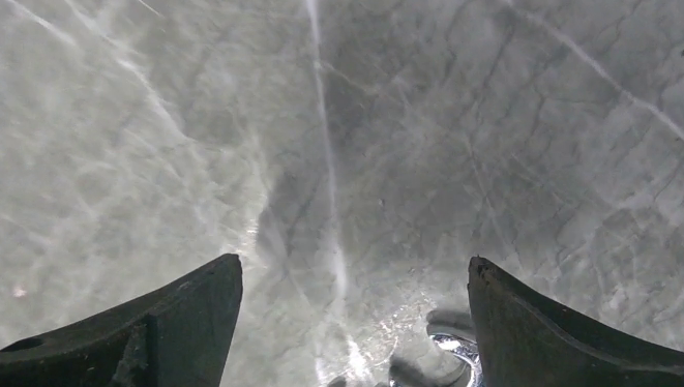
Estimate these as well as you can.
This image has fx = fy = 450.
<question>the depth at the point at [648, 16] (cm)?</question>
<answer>The camera is 12.9 cm from the point at [648, 16].</answer>
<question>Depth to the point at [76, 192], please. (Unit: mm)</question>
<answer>It's 170 mm away.</answer>
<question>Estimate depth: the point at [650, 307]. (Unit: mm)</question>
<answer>Around 151 mm.</answer>
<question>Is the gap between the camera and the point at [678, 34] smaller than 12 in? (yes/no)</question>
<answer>yes</answer>
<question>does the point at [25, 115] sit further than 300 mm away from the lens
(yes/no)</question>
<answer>no</answer>
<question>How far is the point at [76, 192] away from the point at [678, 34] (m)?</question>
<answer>Estimated: 0.208 m.</answer>
